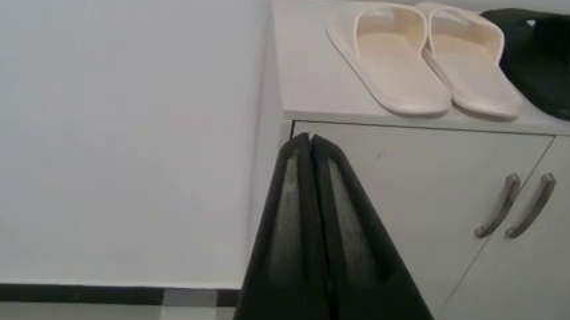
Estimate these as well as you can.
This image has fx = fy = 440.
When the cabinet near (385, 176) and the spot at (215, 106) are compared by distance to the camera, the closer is the cabinet near (385, 176).
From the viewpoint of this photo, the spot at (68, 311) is 105 cm away.
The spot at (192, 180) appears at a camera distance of 85 cm.
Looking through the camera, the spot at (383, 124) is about 42 cm away.
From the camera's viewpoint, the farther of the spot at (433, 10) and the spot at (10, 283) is the spot at (10, 283).
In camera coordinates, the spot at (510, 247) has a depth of 57 cm.
